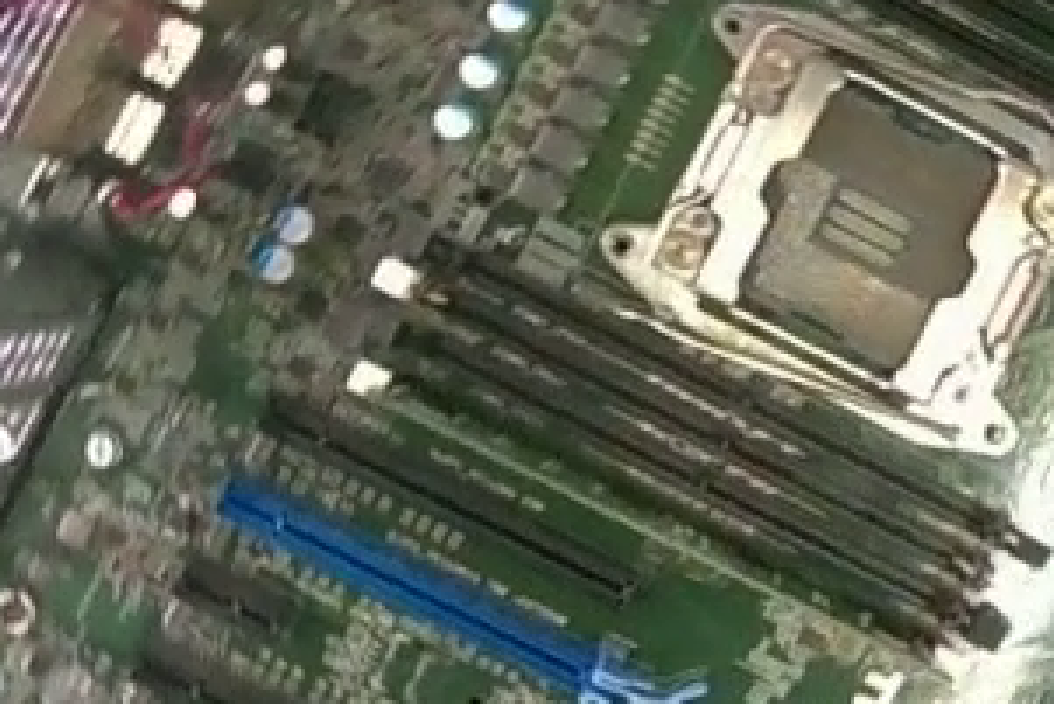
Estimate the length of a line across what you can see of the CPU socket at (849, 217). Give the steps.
Real size ~ 8.5 cm
Edges: (702, 144), (1038, 311)
Apparent size = sqrt((1038 - 702)**2 + (311 - 144)**2) = 375 px
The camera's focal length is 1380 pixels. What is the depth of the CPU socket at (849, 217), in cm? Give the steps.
Distance = focal length * real size / apparent size = 1380 * 8.5 / 375 = 31.3 cm
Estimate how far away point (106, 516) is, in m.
0.31
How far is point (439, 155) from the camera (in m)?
0.31
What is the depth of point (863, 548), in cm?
31.2
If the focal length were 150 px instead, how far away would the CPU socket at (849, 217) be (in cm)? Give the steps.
Distance = focal length * real size / apparent size = 150 * 8.5 / 375 = 3.4 cm
